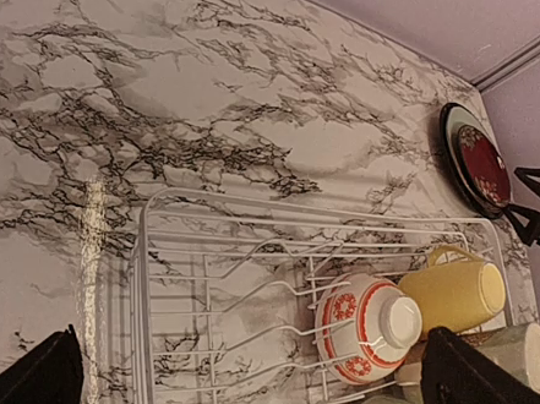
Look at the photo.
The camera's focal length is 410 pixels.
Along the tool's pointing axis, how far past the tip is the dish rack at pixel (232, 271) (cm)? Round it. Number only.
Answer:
21
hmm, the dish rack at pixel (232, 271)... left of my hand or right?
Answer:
left
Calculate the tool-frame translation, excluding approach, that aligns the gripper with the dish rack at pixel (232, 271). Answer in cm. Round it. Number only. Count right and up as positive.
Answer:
(-1, -16)
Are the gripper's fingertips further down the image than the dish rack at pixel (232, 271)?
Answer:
yes
